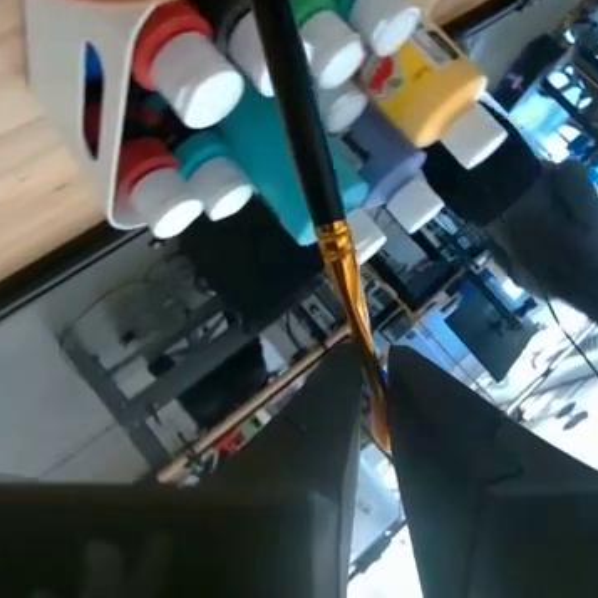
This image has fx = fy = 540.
Operator: Picture-wise, does getting the dark handle at pixel (292, 96) to the gold ferrule at pixel (342, 270) require moving it down or up?
Robot: Down.
Operator: Which lateral side of the dark handle at pixel (292, 96), as seen in the photo, are the fingertips on?
Robot: Right.
